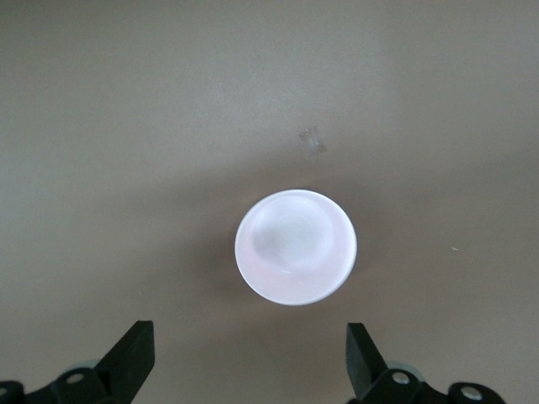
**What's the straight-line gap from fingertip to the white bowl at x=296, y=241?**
~0.21 meters

